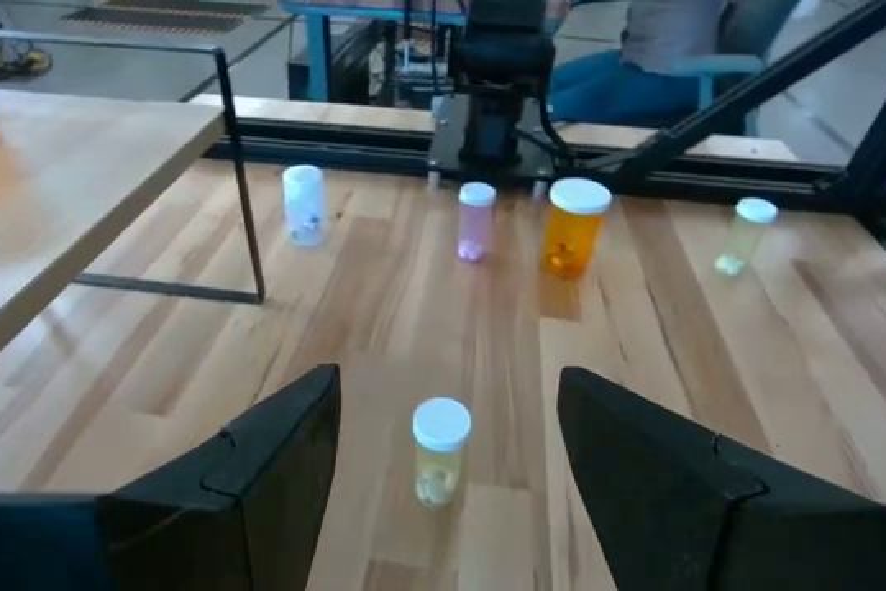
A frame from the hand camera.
If a horizontal line swept down the image from its top edge, which would it touch first, the white cap at (443,416) or the pale lavender bottle at (476,191)? the pale lavender bottle
If a torch held at the camera lights two identical objects, which ends up lit more weakly, the white cap at (443,416) or the pale lavender bottle at (476,191)? the pale lavender bottle
